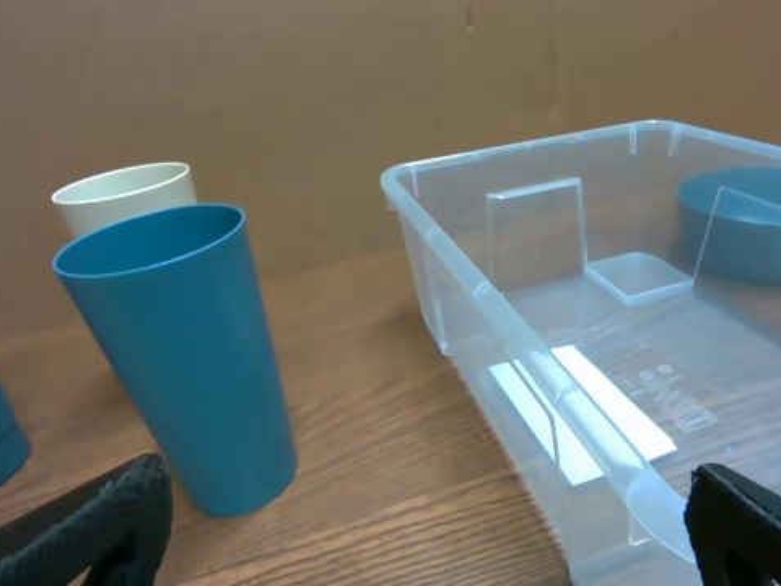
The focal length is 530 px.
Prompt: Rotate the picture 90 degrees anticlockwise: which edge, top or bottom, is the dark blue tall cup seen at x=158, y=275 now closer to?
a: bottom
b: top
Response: a

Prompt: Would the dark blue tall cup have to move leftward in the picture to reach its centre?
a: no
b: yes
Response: a

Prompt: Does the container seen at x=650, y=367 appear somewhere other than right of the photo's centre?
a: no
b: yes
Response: a

